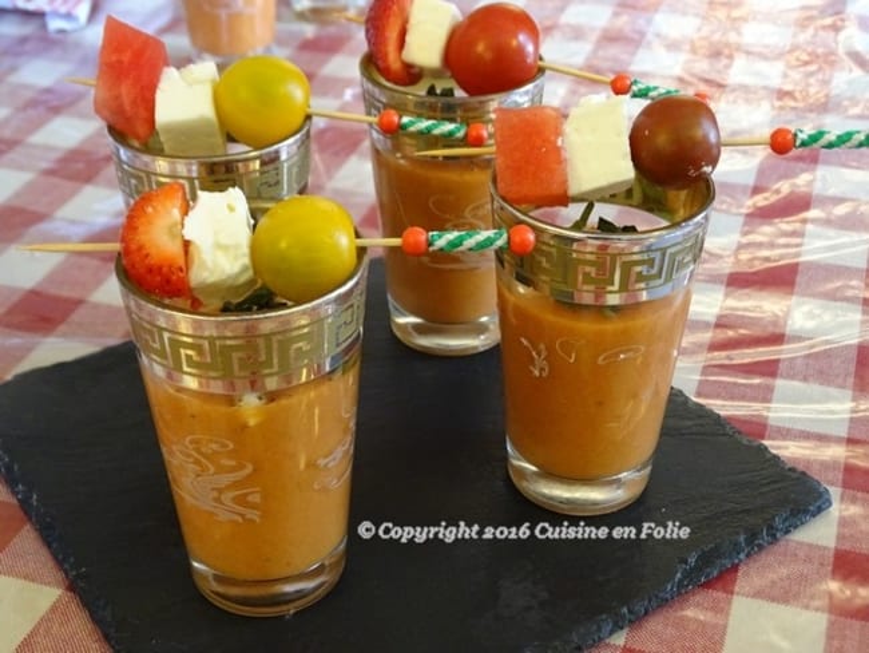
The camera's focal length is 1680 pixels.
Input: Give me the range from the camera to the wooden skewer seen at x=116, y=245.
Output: 41.0 centimeters
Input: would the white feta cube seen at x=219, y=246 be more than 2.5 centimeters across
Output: No
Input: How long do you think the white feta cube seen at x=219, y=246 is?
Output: 2.7 centimeters
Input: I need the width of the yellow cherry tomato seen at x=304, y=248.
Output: 2.6 centimeters
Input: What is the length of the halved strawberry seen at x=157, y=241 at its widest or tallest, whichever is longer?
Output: 2.6 centimeters
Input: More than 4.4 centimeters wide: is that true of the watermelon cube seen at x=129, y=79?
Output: No
